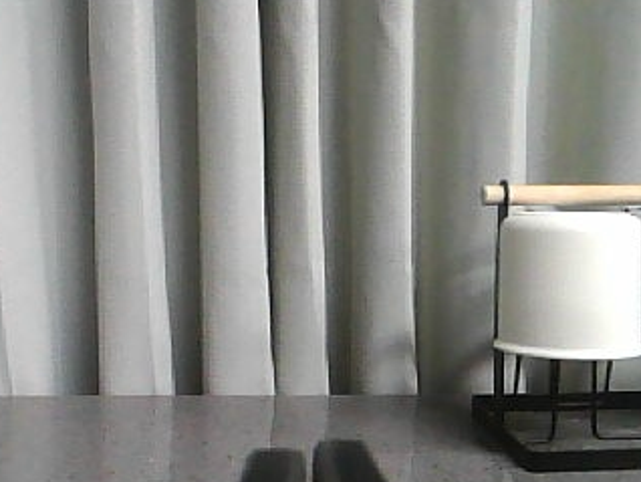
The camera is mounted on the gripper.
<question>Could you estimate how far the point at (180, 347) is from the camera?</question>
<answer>80.3 cm.</answer>
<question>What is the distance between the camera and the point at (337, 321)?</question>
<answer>81.4 cm.</answer>
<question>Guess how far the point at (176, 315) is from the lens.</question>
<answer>79.9 cm.</answer>
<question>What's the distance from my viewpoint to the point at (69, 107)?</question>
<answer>78.3 cm.</answer>
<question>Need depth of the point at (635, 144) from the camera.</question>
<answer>78.3 cm.</answer>
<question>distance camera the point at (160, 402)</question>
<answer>76.4 cm.</answer>
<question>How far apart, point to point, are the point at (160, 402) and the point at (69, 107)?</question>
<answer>24.2 cm.</answer>
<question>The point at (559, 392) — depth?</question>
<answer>73.9 cm.</answer>
